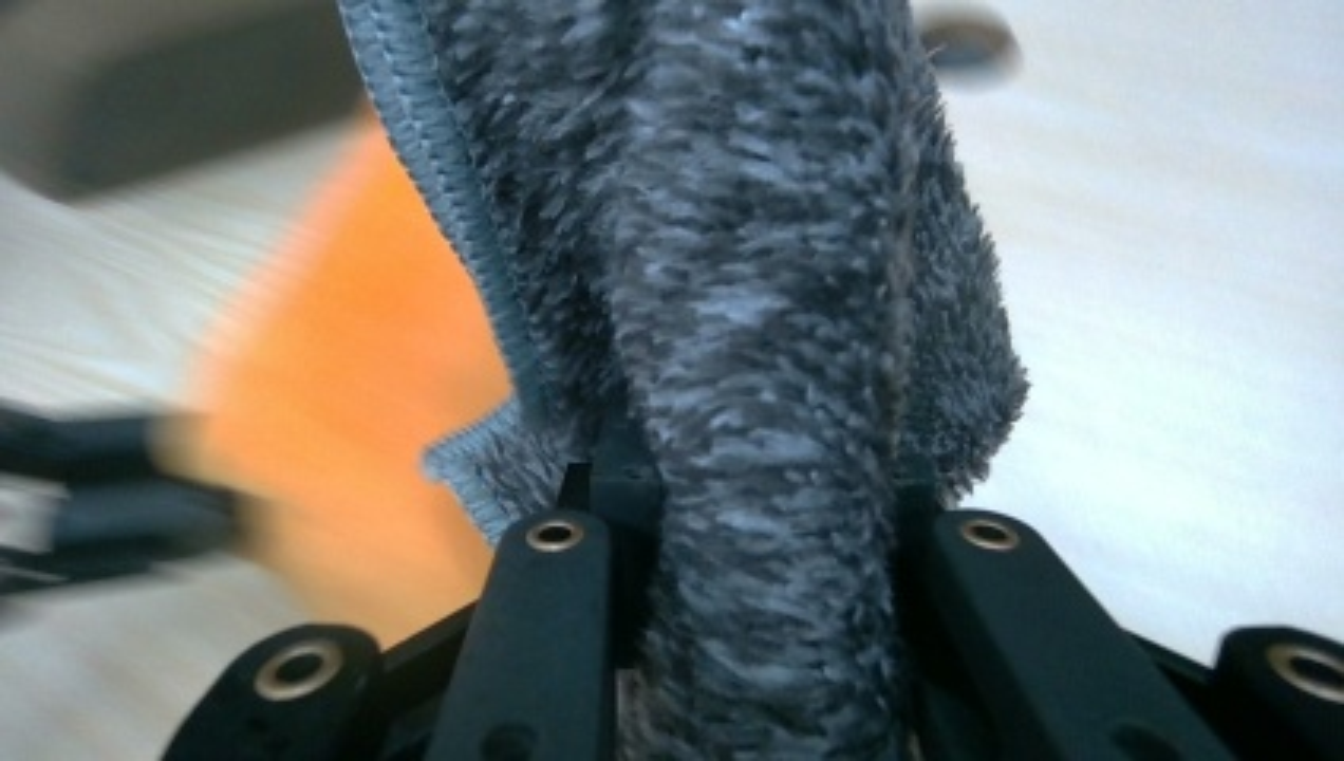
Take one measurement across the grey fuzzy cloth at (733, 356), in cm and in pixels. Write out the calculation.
Actual size ≈ 7.2 cm
Endpoints: (515, 398), (1001, 306)
Size in pixels = √((1001 − 515)² + (398 − 306)²) = 495 px
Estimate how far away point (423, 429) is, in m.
0.242
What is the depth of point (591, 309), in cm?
9.3
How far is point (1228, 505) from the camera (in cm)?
20.2
